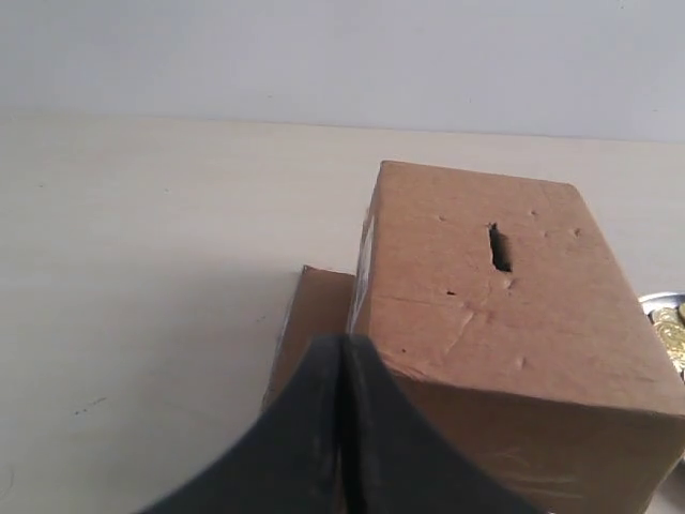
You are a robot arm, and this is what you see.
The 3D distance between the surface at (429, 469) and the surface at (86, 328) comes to 349 mm.
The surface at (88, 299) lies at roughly 386 mm from the camera.
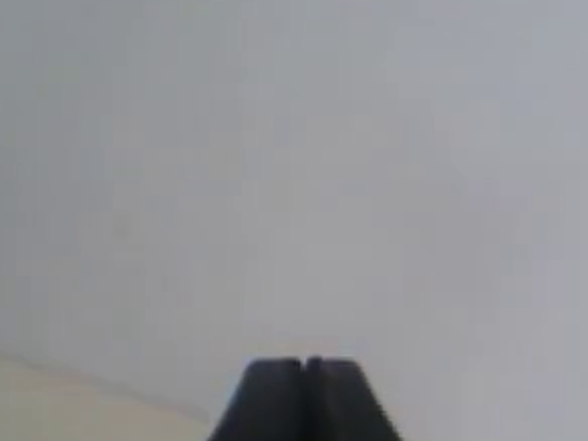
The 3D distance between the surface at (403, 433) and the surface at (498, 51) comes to 338 mm.
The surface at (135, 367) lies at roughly 764 mm from the camera.
